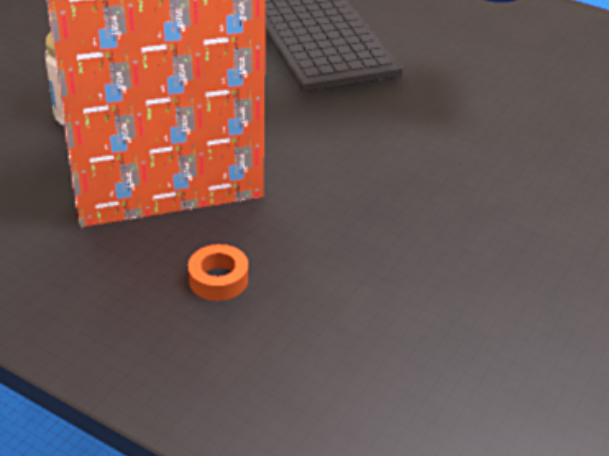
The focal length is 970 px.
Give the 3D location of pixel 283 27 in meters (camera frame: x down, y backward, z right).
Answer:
(-0.258, -1.233, -0.028)

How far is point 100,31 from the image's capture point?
0.824 metres

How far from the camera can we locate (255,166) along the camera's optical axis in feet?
3.175

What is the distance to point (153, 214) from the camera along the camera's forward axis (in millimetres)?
969

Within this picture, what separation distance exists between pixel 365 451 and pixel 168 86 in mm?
365

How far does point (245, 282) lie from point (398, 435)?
0.206 m

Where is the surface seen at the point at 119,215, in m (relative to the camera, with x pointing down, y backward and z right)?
(-0.013, -0.957, -0.182)

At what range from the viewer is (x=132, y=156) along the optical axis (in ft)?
3.007

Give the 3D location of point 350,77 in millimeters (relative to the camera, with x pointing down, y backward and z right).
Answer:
(-181, -1157, 55)

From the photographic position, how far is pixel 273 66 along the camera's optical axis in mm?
1191

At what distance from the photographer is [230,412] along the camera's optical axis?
31.12 inches

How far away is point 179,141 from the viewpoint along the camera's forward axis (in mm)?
922

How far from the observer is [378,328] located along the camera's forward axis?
864mm

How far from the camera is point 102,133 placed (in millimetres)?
891
